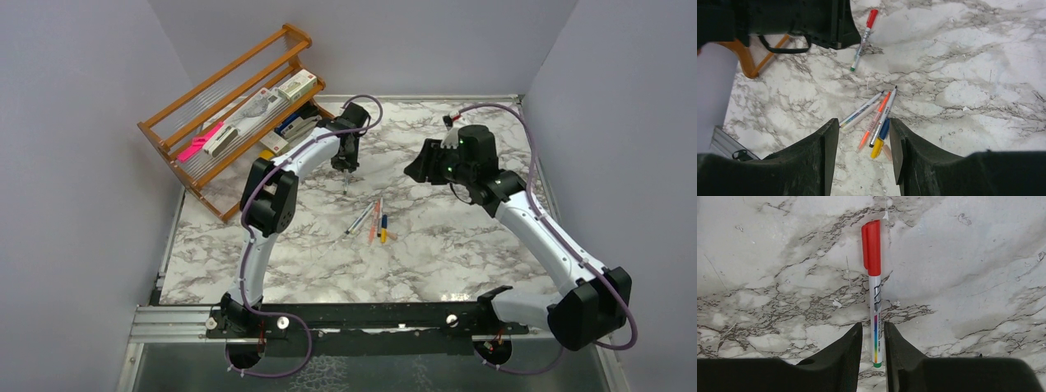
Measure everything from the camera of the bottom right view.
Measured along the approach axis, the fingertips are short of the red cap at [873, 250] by 4 centimeters.
